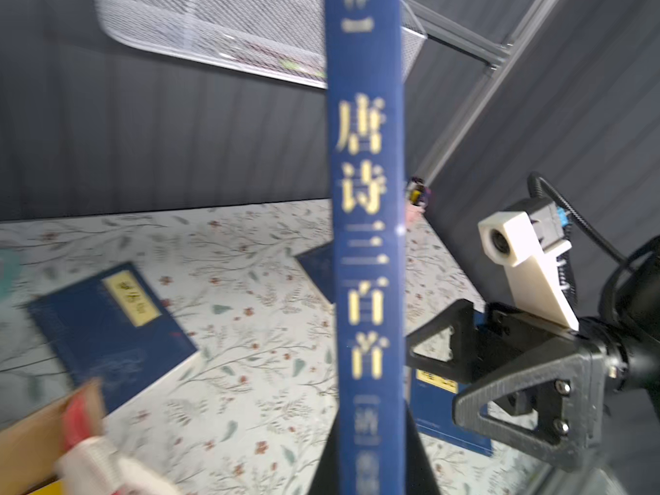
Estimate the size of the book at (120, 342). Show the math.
Real size ~ 18.1 cm
Endpoints: (81, 281), (148, 386)
Apparent size = sqrt((148 - 81)**2 + (386 - 281)**2) = 125 px
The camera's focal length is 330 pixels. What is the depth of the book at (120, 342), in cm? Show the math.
Depth = focal length * real size / apparent size = 330 * 18.1 / 125 = 47.8 cm
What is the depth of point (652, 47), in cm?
60.9
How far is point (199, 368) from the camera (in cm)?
48.9
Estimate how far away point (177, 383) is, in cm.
46.5
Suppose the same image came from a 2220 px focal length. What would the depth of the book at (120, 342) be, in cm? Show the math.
Depth = focal length * real size / apparent size = 2220 * 18.1 / 125 = 321.5 cm
